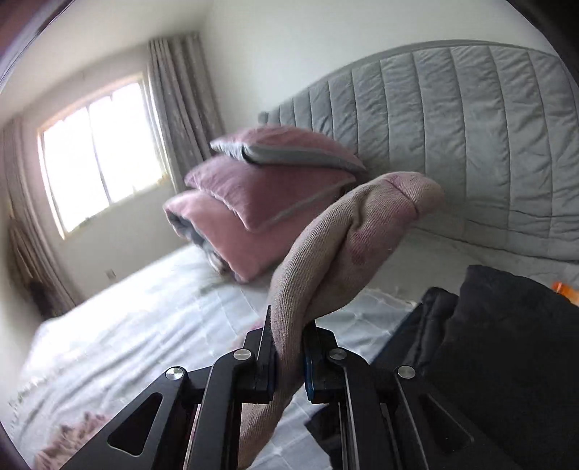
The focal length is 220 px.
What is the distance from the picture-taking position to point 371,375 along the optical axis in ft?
0.211

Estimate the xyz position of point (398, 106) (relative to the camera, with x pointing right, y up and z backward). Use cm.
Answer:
(33.8, 46.2, -53.2)

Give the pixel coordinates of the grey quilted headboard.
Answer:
(470, 144)

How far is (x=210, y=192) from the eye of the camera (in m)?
0.796

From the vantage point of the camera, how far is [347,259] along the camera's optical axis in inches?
3.73

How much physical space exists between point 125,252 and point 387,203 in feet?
8.415

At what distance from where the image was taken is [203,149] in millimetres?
2064

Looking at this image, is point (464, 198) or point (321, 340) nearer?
point (321, 340)

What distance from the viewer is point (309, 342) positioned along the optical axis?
88 mm

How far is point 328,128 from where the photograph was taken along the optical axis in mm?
817

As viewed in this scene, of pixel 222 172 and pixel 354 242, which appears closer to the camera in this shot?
pixel 354 242

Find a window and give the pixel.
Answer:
[98,152]

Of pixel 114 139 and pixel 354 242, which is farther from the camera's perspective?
pixel 114 139

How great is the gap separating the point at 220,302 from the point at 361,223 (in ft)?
2.023

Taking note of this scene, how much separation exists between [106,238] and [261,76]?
211.9cm

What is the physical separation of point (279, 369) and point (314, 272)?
0.140ft

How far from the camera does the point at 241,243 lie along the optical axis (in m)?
0.696

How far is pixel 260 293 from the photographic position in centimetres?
62.7

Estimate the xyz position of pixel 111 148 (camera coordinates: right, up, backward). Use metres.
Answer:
(-1.940, 1.126, -1.634)
